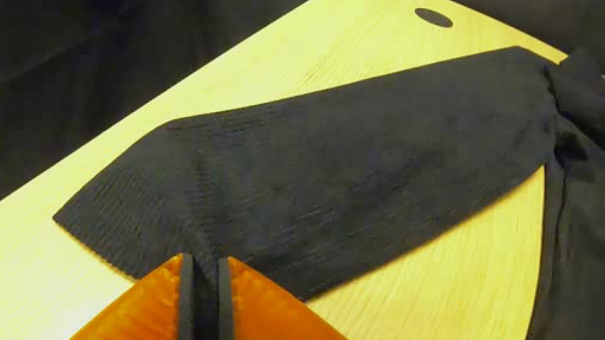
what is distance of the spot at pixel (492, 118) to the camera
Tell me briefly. The spot at pixel (492, 118) has a depth from the camera of 26 centimeters.
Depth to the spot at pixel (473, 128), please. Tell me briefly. The z-distance from the camera to the spot at pixel (473, 128) is 24 centimeters.
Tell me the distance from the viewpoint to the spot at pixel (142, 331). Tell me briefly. The spot at pixel (142, 331) lies at roughly 8 centimeters from the camera.
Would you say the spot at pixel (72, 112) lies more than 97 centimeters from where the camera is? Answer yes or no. No
